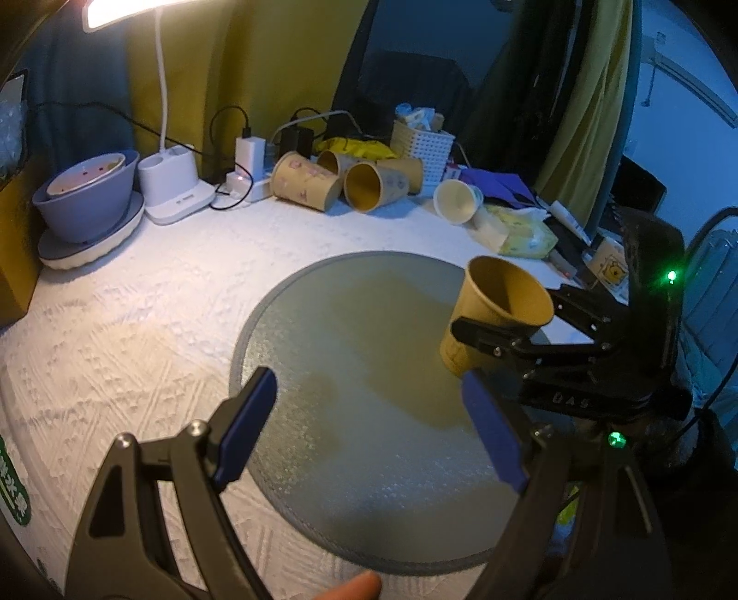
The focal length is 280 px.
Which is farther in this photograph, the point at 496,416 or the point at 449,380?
the point at 449,380

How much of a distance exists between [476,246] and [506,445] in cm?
36.3

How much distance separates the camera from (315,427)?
0.166 meters

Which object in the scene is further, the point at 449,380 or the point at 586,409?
the point at 449,380

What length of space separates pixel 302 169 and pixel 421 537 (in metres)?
0.398

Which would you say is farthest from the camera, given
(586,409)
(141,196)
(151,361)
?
(141,196)

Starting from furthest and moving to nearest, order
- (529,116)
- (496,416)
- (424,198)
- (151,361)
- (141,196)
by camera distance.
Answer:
(529,116), (424,198), (141,196), (151,361), (496,416)

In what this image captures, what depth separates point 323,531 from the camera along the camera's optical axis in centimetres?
11.8

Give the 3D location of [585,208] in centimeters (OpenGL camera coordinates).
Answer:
(89.3, 37.3, -85.6)

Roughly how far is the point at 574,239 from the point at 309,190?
0.515 m

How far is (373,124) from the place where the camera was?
558mm

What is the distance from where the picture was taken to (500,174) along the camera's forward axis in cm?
58.8

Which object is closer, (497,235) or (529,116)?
(497,235)

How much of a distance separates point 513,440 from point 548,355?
0.277 feet

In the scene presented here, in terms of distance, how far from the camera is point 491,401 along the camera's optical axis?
3.46 inches

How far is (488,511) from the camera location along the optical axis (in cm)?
13.7

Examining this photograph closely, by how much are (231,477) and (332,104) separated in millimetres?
549

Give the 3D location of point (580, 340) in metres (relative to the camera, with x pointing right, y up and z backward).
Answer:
(0.275, -0.053, -0.287)

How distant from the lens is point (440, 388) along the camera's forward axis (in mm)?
206

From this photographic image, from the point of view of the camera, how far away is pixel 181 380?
0.535ft

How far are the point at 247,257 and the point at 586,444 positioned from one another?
0.302 meters

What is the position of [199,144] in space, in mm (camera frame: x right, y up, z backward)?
(-244, 225, -311)

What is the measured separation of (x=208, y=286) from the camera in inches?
9.14
